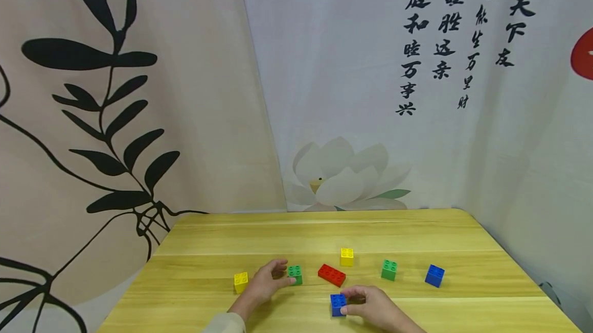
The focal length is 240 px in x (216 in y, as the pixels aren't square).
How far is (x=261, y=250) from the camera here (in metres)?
0.70

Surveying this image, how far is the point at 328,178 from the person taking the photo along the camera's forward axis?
784mm

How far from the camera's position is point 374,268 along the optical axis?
25.10 inches

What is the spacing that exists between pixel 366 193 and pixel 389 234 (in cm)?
15.5

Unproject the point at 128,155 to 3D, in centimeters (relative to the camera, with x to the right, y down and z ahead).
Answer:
(-44.0, -3.3, 65.0)

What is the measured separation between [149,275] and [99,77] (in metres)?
0.55

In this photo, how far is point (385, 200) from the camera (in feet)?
2.72

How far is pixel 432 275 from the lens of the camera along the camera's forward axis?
57.2 cm

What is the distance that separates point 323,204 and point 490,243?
49.5 centimetres

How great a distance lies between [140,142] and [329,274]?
0.63 m

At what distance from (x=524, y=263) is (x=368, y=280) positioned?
401mm

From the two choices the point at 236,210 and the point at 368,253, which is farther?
the point at 236,210

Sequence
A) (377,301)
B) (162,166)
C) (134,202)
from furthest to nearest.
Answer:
(162,166)
(134,202)
(377,301)

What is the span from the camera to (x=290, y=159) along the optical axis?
0.73m

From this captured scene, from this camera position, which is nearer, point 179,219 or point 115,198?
point 115,198

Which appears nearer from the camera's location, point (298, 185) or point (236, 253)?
point (236, 253)

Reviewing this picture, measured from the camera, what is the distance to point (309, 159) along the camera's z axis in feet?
2.42

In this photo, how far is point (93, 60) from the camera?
0.54 metres

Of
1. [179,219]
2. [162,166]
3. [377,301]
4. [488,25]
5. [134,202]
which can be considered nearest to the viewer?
[377,301]

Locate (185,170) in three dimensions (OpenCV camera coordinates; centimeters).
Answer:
(-34.4, 1.4, 76.4)

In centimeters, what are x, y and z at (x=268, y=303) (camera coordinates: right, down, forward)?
(-6.2, 34.4, 56.3)

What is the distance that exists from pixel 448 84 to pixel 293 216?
2.025ft

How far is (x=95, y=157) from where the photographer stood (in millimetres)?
549
